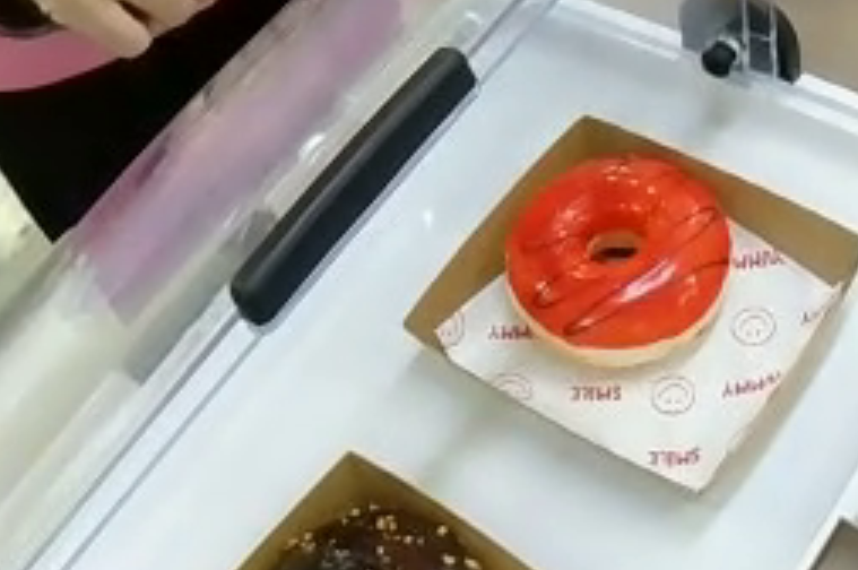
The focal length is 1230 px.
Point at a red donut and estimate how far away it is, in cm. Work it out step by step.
Position in the image: (622, 249)
Endpoints: (526, 312), (718, 205)
Span in the image = √((718 - 526)² + (312 - 205)²) = 220 px
Physical span ≈ 8.8 cm
Depth = focal length × physical span / span in the image = 1230 × 8.8 / 220 = 49.2 cm
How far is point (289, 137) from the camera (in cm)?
34.7
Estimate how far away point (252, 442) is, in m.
0.51
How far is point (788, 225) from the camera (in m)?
0.49
